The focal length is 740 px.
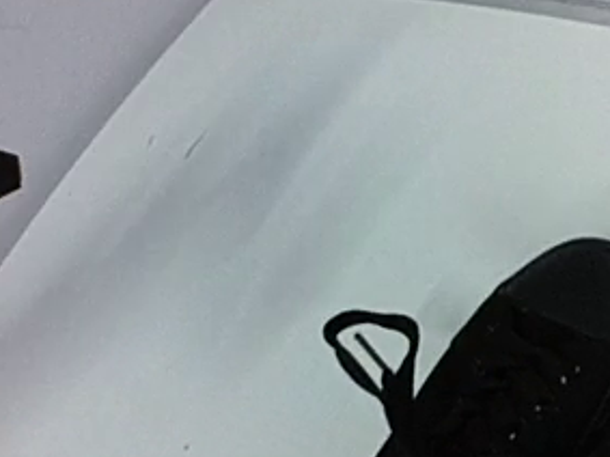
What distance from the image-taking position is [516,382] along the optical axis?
29.9 cm

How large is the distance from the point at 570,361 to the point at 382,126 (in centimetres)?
24.8

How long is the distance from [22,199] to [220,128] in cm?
23.0

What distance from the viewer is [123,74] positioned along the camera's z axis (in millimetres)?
743

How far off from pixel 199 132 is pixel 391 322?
11.04 inches

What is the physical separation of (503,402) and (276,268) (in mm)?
210

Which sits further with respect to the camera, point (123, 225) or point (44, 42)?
point (44, 42)

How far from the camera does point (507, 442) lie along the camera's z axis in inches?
11.28

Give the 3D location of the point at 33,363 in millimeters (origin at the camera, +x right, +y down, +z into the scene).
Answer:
(-218, 102, 562)

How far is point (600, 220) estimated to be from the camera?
0.37 meters

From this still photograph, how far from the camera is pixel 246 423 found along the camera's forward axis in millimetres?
421

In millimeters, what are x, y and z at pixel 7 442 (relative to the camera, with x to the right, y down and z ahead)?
(-234, 158, 530)

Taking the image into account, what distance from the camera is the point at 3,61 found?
65.3 cm

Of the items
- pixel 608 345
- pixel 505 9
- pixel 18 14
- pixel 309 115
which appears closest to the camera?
pixel 608 345

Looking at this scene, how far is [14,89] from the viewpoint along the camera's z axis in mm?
667

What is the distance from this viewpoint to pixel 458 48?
0.51 metres

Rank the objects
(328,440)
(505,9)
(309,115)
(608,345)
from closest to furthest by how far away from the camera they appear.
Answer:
(608,345)
(328,440)
(505,9)
(309,115)

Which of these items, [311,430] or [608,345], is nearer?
[608,345]

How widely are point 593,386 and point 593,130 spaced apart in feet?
0.59

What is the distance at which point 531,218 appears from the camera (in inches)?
15.61

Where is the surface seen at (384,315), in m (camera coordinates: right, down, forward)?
(0.044, 0.048, 0.408)

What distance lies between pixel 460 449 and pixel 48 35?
1.865 feet
